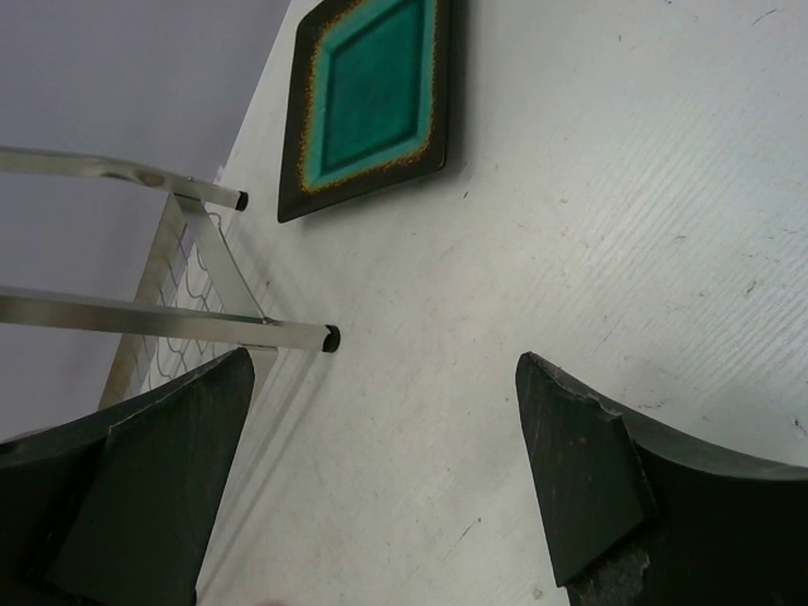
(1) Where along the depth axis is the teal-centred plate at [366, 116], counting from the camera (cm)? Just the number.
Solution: 40.1
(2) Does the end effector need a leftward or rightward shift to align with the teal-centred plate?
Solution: left
